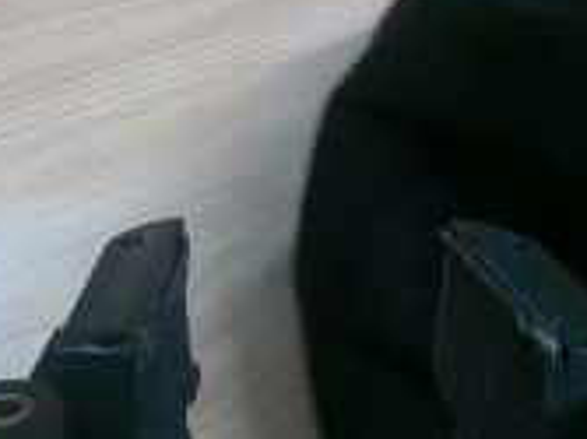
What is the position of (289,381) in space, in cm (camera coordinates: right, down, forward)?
(-0.1, 4.2, 19.5)

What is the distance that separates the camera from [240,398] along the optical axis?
7.52 inches

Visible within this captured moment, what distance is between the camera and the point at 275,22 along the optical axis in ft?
0.798

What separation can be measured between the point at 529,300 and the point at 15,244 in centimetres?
15.3

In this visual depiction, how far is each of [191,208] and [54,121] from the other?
0.048 metres

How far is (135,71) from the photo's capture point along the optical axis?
228 millimetres

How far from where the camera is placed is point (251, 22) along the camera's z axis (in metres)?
0.242

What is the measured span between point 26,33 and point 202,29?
0.053m

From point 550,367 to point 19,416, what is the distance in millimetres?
51

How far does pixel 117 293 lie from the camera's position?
0.286ft

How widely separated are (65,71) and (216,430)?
114mm

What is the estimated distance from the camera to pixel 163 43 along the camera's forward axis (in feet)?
0.767

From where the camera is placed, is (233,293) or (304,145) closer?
(233,293)

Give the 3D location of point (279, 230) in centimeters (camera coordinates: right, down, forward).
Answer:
(-0.4, 0.3, 21.3)

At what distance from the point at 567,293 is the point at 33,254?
0.495 feet

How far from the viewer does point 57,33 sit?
230mm

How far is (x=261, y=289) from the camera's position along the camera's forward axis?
0.205 meters

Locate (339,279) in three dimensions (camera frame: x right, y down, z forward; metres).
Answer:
(0.010, 0.014, 0.175)

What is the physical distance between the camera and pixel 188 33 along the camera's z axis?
0.237 m
